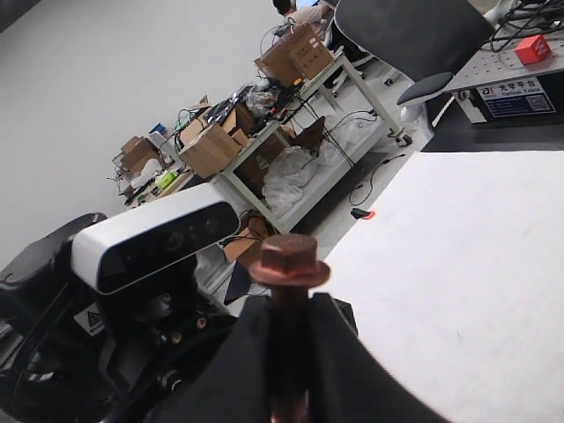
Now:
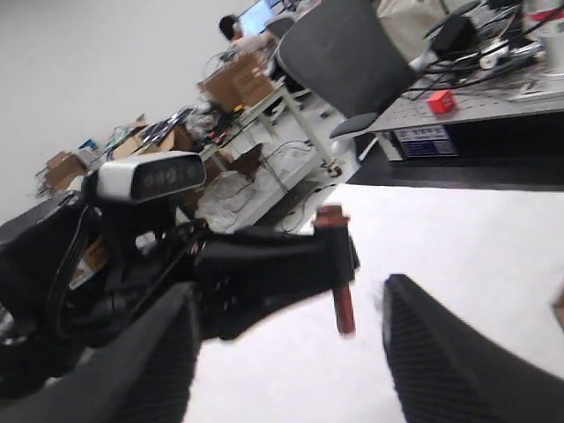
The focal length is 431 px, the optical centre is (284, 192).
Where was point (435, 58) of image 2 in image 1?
[518, 2]
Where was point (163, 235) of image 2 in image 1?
moved
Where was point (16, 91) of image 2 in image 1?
[88, 83]
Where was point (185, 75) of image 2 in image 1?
[244, 53]
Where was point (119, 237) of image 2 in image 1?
moved
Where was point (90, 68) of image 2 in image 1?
[153, 55]
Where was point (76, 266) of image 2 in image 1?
moved
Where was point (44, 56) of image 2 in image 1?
[110, 47]
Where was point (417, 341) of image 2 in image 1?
on the gripper
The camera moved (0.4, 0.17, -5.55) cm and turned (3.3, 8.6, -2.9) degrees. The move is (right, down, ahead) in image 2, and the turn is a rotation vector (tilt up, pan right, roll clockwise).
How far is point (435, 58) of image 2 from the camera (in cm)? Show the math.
Match in image 1: (518, 2)
Lens distortion: small
Without the rotation = (518, 2) rotated by (-3.3, -8.6, 2.9) degrees = (444, 52)
Parallax in x = 444 - 435 = 9 px, too small to triangulate
Depth by eye: about 102.6 cm
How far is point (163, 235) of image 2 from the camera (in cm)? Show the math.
Match in image 1: it moved, so can't triangulate
Depth by eye: about 27.6 cm
